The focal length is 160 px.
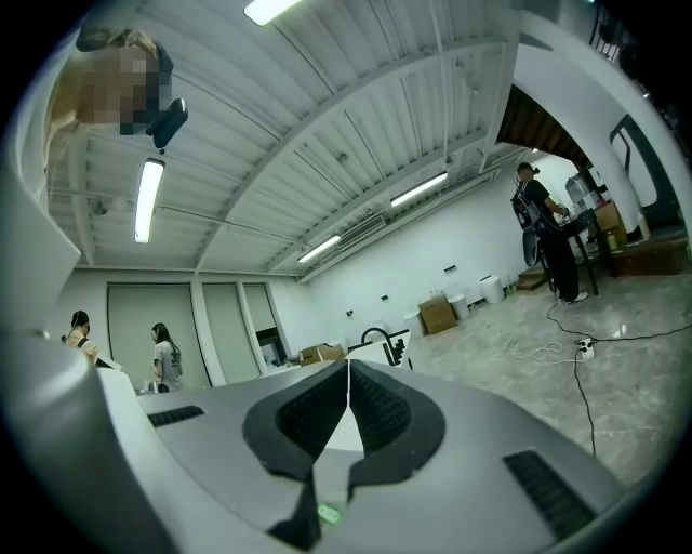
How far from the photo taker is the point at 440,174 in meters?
2.405

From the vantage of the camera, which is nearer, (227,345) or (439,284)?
(227,345)

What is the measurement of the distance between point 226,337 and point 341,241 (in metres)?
3.326

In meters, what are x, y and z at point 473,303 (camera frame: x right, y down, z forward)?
(2.941, 0.621, 3.237)

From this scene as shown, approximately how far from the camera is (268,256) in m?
3.685

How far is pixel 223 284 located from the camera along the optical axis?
10.314 feet

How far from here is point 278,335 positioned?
154.02 inches

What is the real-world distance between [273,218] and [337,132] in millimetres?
1685

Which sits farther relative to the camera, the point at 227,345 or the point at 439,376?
the point at 227,345

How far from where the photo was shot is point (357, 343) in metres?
4.534

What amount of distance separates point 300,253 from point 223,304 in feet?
7.047

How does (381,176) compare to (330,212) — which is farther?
(330,212)

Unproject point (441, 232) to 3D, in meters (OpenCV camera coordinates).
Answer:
(2.331, -1.104, 3.622)

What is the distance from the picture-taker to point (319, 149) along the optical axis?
5.613 ft

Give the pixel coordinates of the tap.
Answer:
(376, 330)

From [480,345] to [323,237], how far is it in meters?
3.605

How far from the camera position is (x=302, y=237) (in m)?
3.435

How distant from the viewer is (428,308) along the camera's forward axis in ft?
9.742
